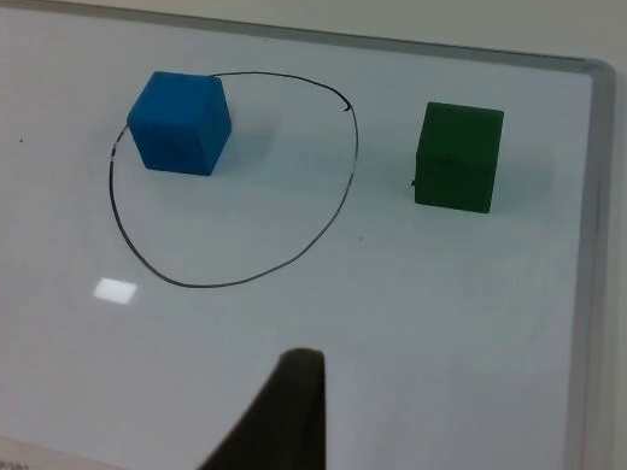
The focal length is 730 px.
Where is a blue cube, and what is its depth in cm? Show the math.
Location: (179, 121)
Edge pixels: (128, 117), (231, 128)
Span in the image = √((231 - 128)² + (128 - 117)²) = 104 px
Physical span ≈ 7.4 cm
Depth = focal length × physical span / span in the image = 730 × 7.4 / 104 = 51.9 cm
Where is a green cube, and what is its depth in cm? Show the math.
Location: (457, 156)
Edge pixels: (449, 208), (464, 106)
Span in the image = √((464 - 449)² + (208 - 106)²) = 103 px
Physical span ≈ 6.6 cm
Depth = focal length × physical span / span in the image = 730 × 6.6 / 103 = 46.8 cm
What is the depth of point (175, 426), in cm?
39.4
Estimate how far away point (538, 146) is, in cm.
51.4
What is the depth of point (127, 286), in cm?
45.7
